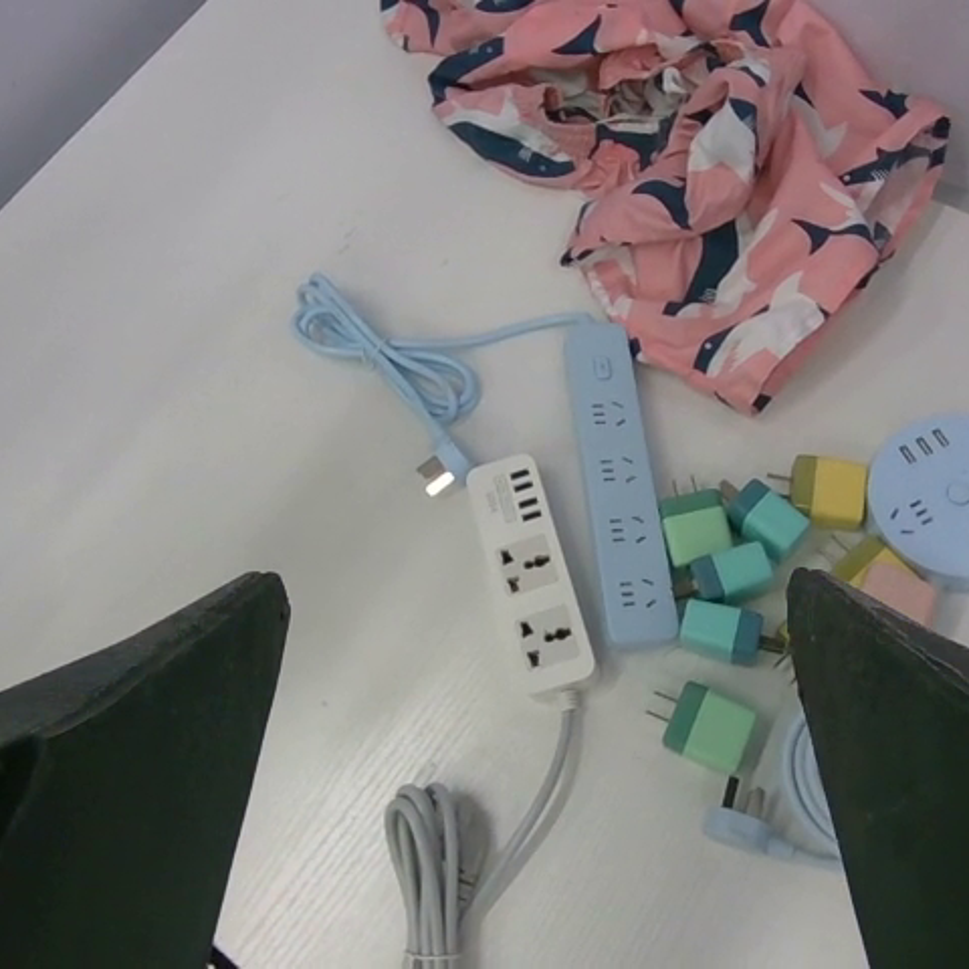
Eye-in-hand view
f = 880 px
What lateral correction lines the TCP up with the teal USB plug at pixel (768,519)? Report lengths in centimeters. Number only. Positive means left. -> -14.0
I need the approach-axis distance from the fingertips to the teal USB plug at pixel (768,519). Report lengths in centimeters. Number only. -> 24.0
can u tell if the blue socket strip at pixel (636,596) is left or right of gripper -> right
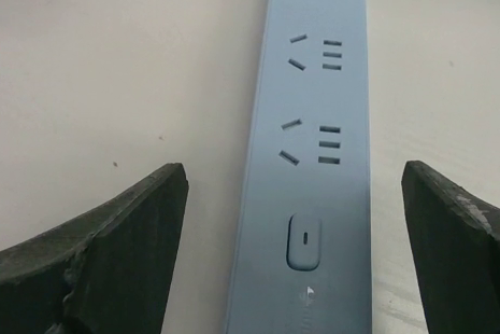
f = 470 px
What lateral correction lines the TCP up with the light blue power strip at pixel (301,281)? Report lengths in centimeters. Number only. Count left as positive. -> -0.2
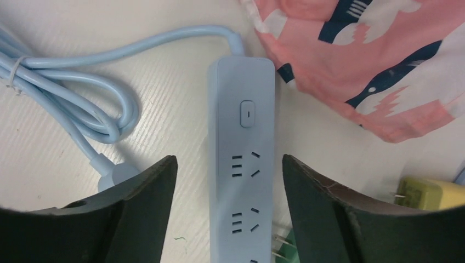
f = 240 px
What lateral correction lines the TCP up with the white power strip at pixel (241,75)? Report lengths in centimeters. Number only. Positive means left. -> -0.8
